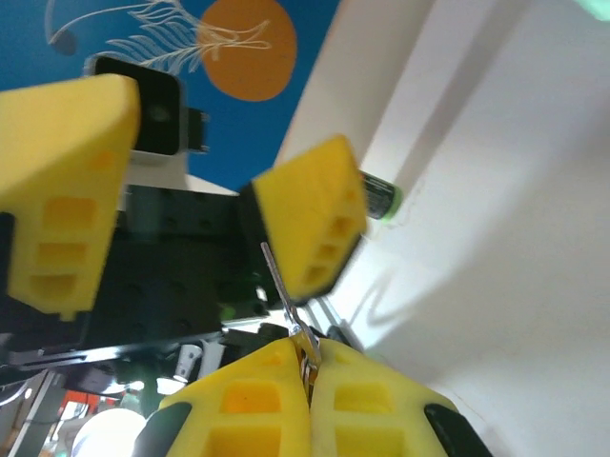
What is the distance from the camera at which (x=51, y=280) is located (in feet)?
0.304

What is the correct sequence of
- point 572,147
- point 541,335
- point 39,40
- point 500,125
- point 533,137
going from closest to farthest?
point 541,335, point 572,147, point 533,137, point 500,125, point 39,40

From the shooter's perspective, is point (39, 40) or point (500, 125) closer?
point (500, 125)

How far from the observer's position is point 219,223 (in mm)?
171

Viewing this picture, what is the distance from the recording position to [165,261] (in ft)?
0.492

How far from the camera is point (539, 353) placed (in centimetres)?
24.1

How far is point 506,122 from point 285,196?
0.941ft

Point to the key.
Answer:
(283,288)

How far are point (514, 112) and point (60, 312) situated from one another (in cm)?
37.4

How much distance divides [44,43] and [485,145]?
0.614 m

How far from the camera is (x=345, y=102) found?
2.110 feet

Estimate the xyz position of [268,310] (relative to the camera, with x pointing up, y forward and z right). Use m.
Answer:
(-0.039, 0.176, -0.016)

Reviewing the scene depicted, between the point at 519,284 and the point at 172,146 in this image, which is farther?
the point at 519,284

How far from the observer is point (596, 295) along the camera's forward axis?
0.222 m

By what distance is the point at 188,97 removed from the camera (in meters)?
0.596

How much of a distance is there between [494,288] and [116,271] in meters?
0.271

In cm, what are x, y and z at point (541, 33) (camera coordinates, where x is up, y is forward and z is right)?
(17.9, 34.0, 21.9)

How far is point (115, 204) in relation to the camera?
8.5 centimetres
